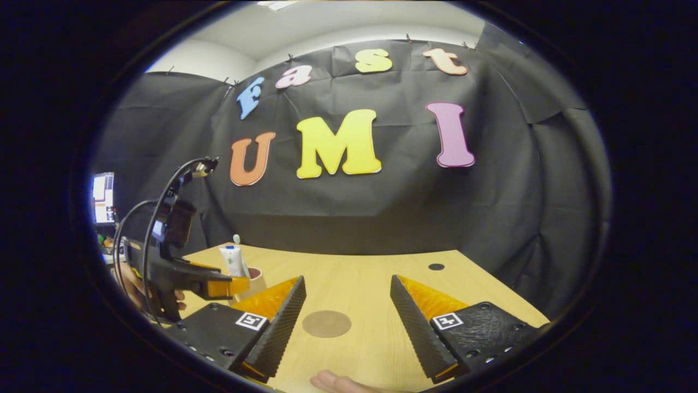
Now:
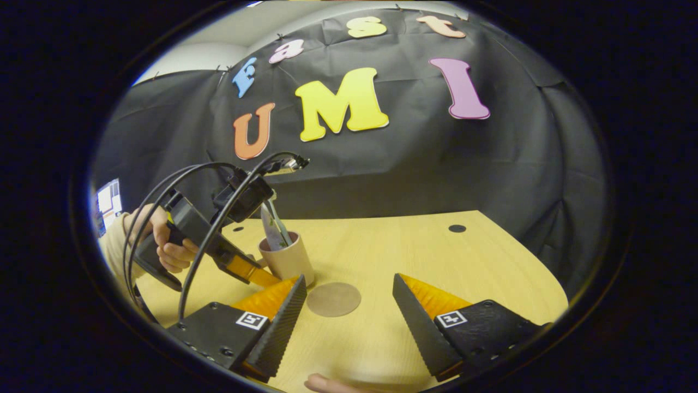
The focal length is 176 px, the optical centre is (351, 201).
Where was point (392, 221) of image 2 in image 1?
[377, 259]
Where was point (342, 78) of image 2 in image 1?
[342, 119]
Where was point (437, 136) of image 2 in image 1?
[424, 183]
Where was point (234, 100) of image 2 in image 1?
[235, 121]
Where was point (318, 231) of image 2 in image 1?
[307, 264]
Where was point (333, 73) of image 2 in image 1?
[335, 111]
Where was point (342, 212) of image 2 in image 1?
[330, 247]
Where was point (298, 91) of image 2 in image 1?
[299, 126]
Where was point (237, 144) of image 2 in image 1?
[233, 168]
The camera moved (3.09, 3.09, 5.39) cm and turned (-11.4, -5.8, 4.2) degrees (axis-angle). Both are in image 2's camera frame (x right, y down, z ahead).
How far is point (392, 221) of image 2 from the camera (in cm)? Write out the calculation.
Match in image 1: (377, 259)
Lens distortion: too large to triangulate
Depth by eye ~ 57.9 cm
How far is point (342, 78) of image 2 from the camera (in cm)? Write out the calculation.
Match in image 1: (342, 119)
Lens distortion: too large to triangulate
Depth by eye ~ 52.7 cm
